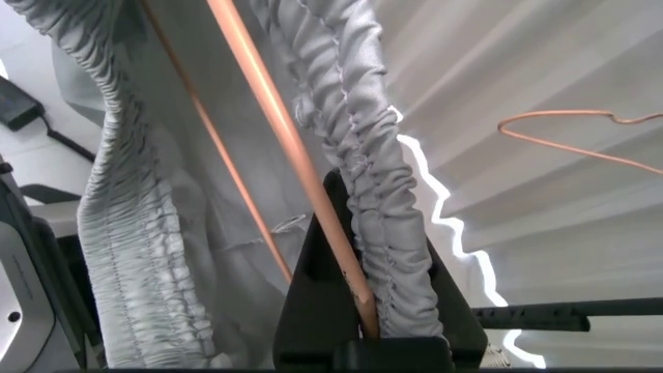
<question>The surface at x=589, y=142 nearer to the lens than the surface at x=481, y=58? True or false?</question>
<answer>True</answer>
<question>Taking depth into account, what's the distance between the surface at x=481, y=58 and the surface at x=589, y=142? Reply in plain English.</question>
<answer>I'd say 42.6 cm.</answer>
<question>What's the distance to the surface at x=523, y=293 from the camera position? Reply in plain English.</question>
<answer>Estimated at 130.8 cm.</answer>
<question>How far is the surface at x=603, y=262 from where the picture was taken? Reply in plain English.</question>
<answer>103.6 cm, roughly.</answer>
